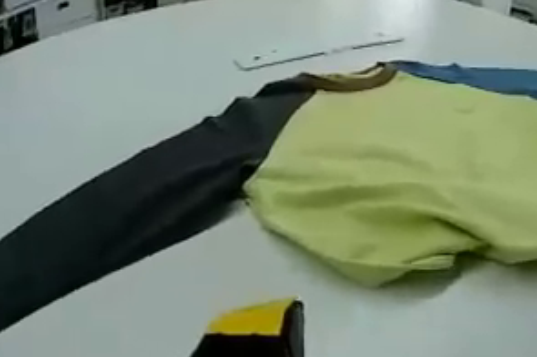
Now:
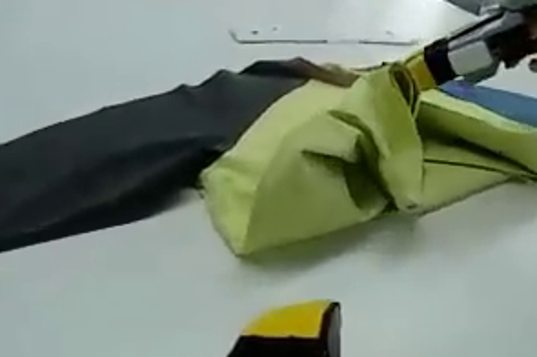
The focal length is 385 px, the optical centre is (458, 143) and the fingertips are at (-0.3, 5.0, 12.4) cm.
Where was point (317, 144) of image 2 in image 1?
[337, 146]
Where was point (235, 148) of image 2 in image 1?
[268, 159]
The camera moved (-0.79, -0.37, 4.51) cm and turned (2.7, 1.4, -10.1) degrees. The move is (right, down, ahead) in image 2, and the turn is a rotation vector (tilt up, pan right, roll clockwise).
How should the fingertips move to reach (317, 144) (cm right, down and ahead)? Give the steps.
Same point in image 1: (337, 146)
Lens distortion: too large to triangulate
Depth by eye: about 18.1 cm
Right of the camera: about -6.9 cm
Down from the camera: about 0.0 cm
From the fingertips = (right, down, depth) - fingertips = (-6.9, 0.0, 18.1) - (-0.3, 5.0, 12.4) = (-6.6, -5.0, 5.7) cm
Between the fingers? no
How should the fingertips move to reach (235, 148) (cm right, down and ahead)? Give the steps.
Same point in image 1: (268, 159)
Lens distortion: too large to triangulate
Depth by eye: about 23.1 cm
Right of the camera: about -15.2 cm
Down from the camera: about 0.3 cm
From the fingertips = (right, down, depth) - fingertips = (-15.2, 0.3, 23.1) - (-0.3, 5.0, 12.4) = (-14.9, -4.7, 10.7) cm
Between the fingers? no
